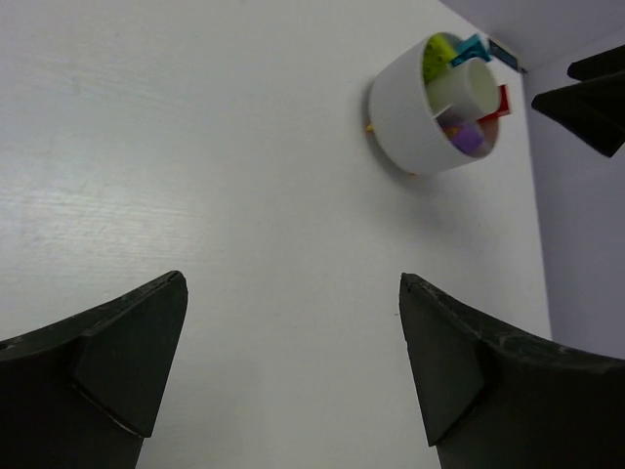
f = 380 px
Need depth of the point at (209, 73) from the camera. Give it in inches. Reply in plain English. Looks like 14.1 in.
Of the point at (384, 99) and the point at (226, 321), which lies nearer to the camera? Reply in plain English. The point at (226, 321) is closer to the camera.
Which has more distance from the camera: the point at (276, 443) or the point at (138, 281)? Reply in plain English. The point at (276, 443) is deeper.
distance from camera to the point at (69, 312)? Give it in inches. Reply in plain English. 10.6 in or so.
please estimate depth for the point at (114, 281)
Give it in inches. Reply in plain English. About 11.3 in from the camera.
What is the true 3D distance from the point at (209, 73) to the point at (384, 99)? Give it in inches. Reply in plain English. I get 7.5 in.
